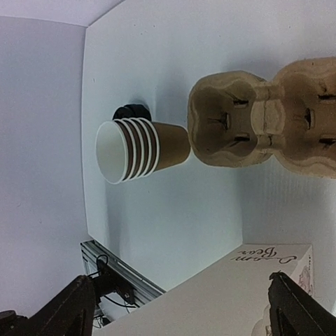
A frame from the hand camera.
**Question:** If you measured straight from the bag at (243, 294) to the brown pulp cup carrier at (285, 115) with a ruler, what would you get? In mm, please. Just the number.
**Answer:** 161

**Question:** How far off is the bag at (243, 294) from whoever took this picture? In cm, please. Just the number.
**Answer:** 17.2

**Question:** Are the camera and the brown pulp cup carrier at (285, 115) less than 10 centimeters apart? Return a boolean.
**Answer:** False

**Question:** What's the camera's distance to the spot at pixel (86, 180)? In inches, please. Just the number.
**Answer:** 29.7

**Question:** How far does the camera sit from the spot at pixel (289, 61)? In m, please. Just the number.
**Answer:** 0.261

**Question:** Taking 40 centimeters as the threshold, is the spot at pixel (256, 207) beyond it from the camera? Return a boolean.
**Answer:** False

